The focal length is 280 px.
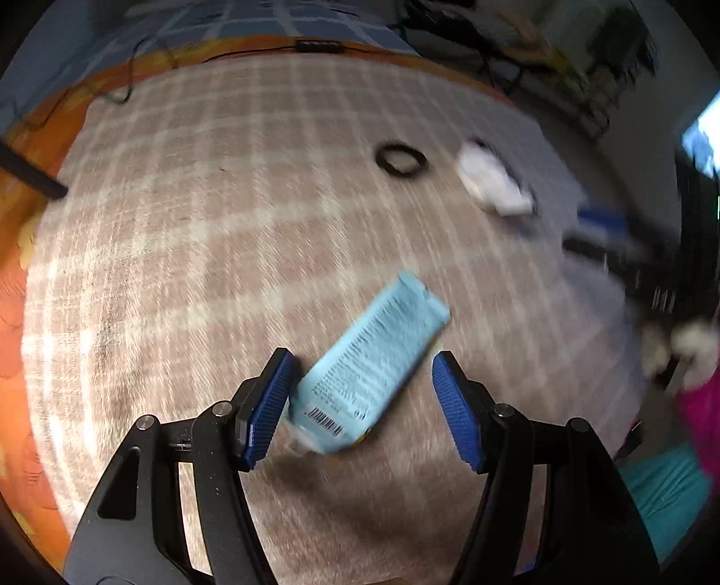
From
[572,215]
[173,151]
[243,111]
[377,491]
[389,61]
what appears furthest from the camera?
[389,61]

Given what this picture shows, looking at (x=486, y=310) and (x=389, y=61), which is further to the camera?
(x=389, y=61)

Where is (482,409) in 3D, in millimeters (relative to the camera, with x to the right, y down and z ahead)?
(37, 36, 73)

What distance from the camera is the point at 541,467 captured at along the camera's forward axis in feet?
0.43

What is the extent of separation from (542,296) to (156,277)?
254 millimetres

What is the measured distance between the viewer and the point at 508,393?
14.4cm

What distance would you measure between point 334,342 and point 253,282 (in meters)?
0.05

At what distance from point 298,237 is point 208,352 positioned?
0.07 m

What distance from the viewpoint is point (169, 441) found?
0.06 m

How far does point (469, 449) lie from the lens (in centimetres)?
6.6

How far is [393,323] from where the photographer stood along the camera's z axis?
0.437 ft

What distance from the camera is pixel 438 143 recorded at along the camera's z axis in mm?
213

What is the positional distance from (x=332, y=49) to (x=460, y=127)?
0.635 ft

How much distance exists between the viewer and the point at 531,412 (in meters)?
0.14

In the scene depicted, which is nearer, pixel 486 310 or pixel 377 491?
pixel 377 491

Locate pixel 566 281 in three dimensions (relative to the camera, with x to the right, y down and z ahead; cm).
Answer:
(18.8, -0.8, 20.3)

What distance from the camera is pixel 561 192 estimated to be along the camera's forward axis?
0.910ft

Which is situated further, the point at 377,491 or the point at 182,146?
the point at 182,146

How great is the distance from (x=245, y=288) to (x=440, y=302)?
4.02 inches

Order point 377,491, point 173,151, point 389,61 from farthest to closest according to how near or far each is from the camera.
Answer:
point 389,61 → point 173,151 → point 377,491

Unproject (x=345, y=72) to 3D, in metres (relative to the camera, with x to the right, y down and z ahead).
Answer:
(-0.015, -0.222, 0.218)

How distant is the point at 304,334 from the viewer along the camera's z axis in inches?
4.93

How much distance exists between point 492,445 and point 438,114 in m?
0.29
